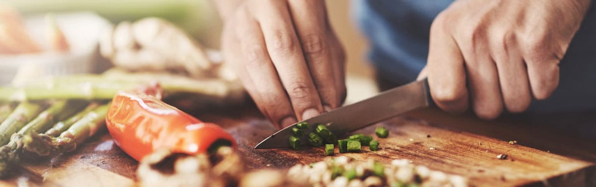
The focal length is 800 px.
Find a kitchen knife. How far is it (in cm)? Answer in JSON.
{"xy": [360, 112], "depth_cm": 76.1}
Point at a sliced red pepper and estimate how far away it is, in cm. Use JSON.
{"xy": [159, 127], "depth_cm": 67.3}
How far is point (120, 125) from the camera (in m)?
0.71
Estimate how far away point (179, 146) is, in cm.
64.7
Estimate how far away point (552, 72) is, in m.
0.76
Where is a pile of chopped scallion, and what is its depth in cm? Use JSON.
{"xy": [332, 139], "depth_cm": 73.1}
